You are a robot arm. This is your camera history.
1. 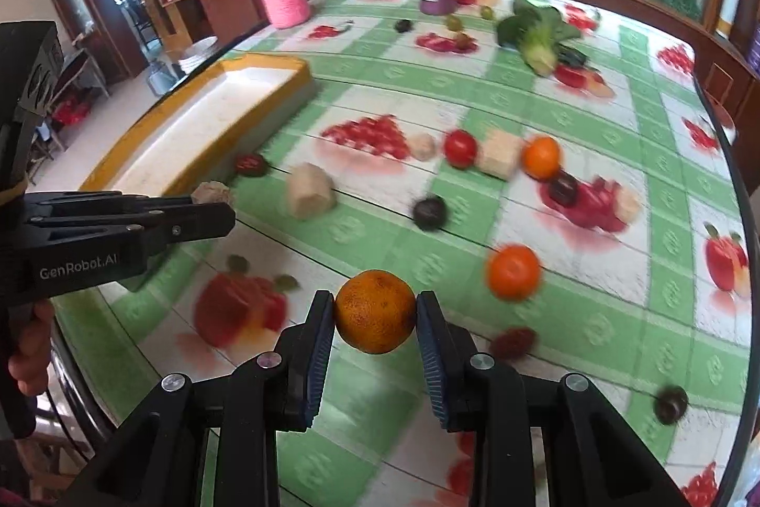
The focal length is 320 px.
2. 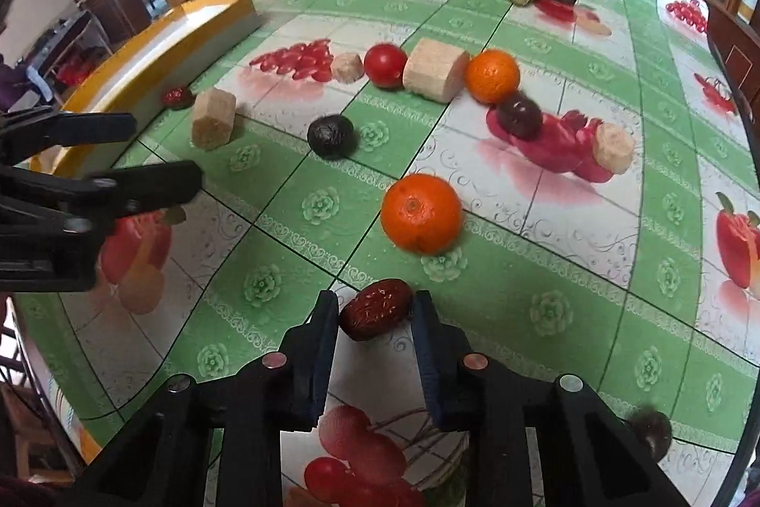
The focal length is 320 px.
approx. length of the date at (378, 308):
0.031 m
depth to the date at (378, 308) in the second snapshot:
0.118 m
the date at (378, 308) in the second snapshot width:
0.020 m
